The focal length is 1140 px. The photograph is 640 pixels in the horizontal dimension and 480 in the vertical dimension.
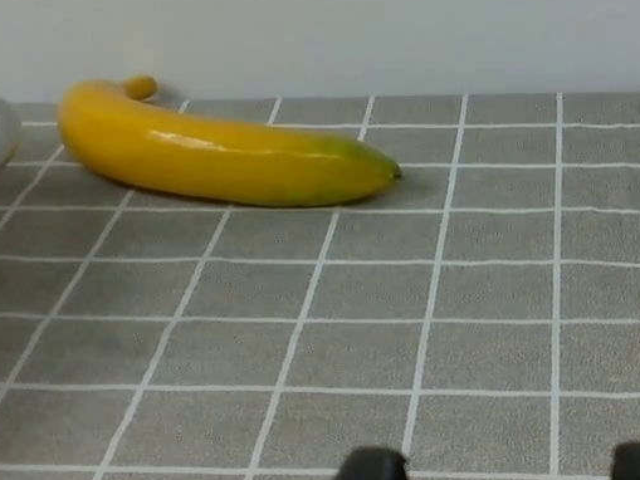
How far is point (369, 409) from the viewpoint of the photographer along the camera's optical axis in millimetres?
387

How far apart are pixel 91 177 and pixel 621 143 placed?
0.249 metres

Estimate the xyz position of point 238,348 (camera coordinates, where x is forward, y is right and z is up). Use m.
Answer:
(0.425, -0.030, -0.040)

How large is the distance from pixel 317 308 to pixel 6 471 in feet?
0.403

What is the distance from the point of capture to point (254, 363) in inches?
16.41

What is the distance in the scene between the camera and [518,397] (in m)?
0.381

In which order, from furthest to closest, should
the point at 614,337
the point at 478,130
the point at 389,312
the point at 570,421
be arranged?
the point at 478,130 > the point at 389,312 > the point at 614,337 > the point at 570,421

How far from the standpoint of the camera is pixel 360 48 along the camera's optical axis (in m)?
0.583

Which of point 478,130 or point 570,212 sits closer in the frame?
point 570,212

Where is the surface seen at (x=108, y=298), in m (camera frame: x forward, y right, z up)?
(0.464, -0.082, -0.023)

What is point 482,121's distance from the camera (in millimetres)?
558

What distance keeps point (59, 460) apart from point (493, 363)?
0.485 feet

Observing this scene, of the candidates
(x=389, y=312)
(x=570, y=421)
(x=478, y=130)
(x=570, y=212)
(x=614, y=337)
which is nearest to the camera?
(x=570, y=421)

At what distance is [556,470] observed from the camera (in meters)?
0.349

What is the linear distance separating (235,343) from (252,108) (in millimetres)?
199

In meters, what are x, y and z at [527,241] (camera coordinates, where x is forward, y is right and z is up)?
(0.461, 0.085, -0.001)

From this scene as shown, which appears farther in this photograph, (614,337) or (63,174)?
(63,174)

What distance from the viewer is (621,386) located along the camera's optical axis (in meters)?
0.378

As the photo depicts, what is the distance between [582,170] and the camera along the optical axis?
50.4cm

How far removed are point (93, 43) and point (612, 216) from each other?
0.950 feet

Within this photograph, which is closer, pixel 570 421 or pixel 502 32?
pixel 570 421

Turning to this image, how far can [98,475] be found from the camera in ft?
1.245

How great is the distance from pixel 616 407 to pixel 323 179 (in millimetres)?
175
